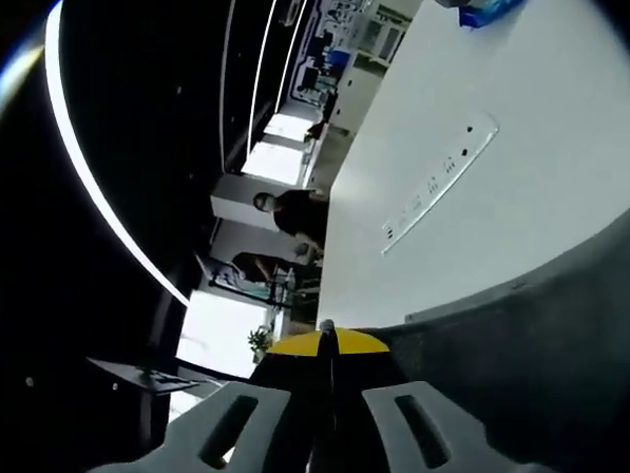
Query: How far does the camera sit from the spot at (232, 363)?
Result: about 371.7 cm
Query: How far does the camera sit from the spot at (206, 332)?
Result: about 389.1 cm
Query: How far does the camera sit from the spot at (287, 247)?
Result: about 476.8 cm
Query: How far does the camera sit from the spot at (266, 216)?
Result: about 444.1 cm
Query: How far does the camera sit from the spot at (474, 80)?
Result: about 18.8 cm
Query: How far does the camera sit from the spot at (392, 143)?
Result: about 45.7 cm
